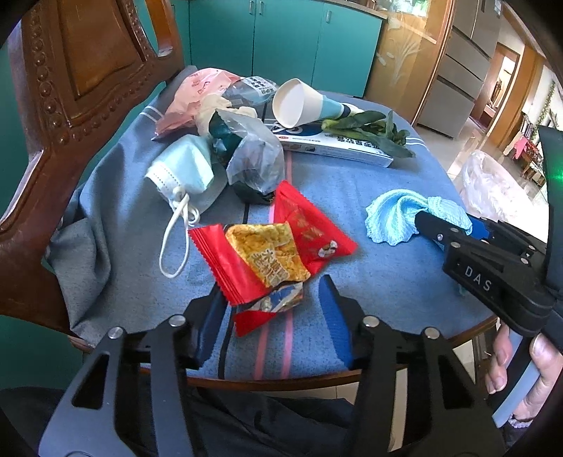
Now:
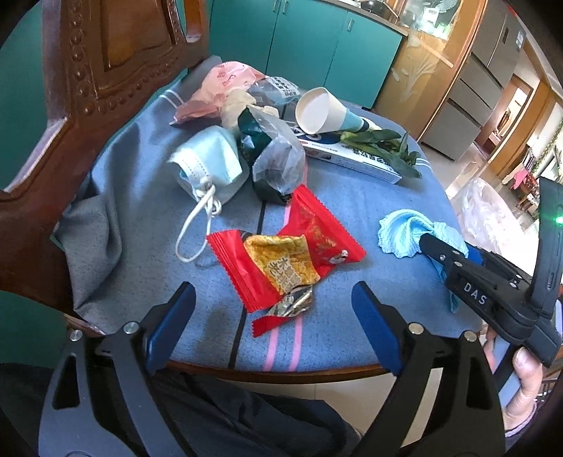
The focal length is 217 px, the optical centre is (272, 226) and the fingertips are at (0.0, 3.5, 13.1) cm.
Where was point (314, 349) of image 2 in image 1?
[307, 354]
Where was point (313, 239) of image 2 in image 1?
[298, 228]
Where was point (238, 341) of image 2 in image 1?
[225, 350]
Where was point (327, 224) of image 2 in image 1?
[311, 214]
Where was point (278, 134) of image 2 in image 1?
[248, 132]
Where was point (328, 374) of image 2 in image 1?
[329, 378]
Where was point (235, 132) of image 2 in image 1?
[208, 137]
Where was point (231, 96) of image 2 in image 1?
[204, 102]
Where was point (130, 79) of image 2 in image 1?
[102, 103]
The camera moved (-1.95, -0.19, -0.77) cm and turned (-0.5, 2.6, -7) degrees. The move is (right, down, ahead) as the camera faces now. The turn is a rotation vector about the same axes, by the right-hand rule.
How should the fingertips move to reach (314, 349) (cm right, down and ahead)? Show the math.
Same point in image 1: (307, 354)
Lens distortion: too large to triangulate
Depth ≈ 11.5 cm
Right of the camera ≈ 2.6 cm
Down from the camera ≈ 7.5 cm
Offset = (right, down, depth) - fingertips = (2.6, 7.5, 11.5) - (0.0, 3.5, 13.1) = (2.6, 4.0, -1.6) cm
Is that point where the fingertips would close? no
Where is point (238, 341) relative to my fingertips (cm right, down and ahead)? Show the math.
Same point in image 1: (225, 350)
Lens distortion: too large to triangulate
Depth ≈ 11.3 cm
Right of the camera ≈ -2.0 cm
Down from the camera ≈ 6.8 cm
Offset = (right, down, depth) - fingertips = (-2.0, 6.8, 11.3) - (0.0, 3.5, 13.1) = (-2.0, 3.3, -1.8) cm
Is that point where the fingertips would close? no
